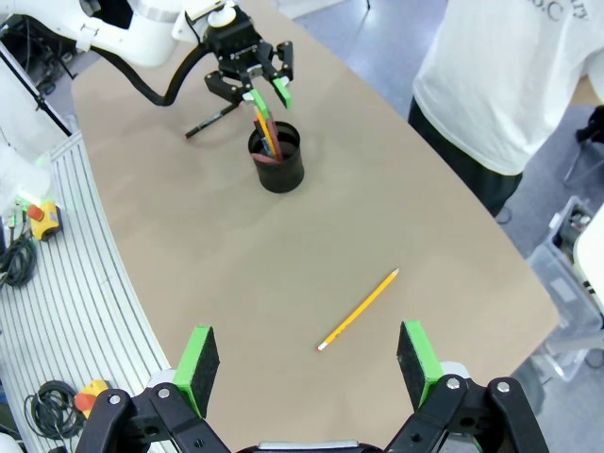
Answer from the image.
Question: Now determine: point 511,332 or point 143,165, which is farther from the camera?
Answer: point 143,165

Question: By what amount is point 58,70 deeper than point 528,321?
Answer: approximately 173.6 cm

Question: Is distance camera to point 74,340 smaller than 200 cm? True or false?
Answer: true

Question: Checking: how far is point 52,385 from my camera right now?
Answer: approximately 59.5 cm

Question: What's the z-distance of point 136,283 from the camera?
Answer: approximately 56.0 cm

